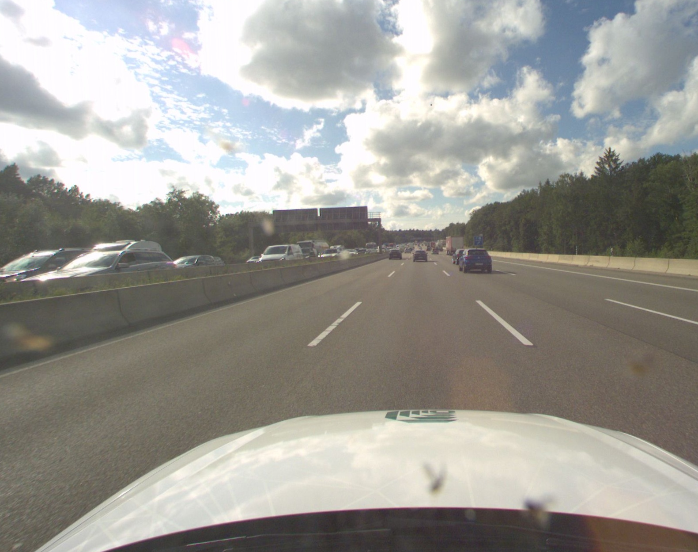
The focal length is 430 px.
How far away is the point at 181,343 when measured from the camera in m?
7.92

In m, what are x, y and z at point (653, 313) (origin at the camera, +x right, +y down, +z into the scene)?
(6.86, 0.85, 8.77)

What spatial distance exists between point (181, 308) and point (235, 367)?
247 inches

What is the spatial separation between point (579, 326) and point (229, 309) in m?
8.82

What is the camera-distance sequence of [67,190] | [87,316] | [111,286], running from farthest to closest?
[67,190] > [111,286] > [87,316]

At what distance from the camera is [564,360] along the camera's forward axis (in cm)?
546

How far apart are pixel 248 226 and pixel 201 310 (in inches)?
2850

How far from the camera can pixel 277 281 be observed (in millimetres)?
19194

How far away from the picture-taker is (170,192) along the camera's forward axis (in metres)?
69.9

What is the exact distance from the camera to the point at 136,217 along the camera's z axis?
207 feet

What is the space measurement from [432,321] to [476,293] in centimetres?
568

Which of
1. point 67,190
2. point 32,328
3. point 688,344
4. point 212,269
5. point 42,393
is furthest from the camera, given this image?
point 67,190

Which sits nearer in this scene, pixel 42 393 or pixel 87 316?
pixel 42 393

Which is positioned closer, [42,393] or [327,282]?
[42,393]

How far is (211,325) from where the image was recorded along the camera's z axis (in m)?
9.62

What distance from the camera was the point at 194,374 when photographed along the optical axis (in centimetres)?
588

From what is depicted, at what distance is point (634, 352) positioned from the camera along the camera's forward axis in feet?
18.5

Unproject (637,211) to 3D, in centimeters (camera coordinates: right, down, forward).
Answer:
(5129, -1104, 6856)

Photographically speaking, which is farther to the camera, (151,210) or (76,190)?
(76,190)

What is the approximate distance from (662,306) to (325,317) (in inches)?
327

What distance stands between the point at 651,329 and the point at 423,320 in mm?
4377

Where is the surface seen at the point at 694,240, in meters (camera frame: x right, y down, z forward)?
(44.73, -4.32, 48.97)

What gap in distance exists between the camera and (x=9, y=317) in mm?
7445
